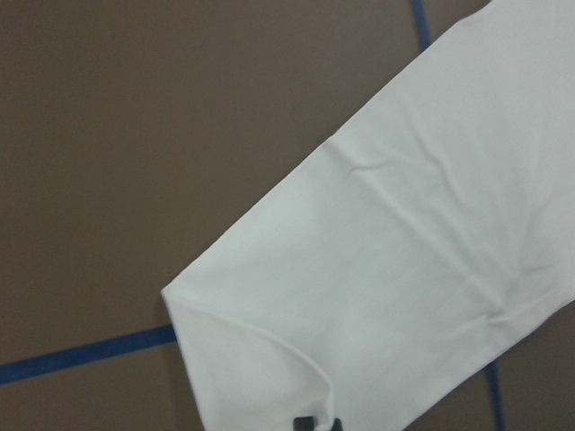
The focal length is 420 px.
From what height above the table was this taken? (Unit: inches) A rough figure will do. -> It's 10 inches up.
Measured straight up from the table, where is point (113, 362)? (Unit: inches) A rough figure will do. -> Its height is 0 inches.
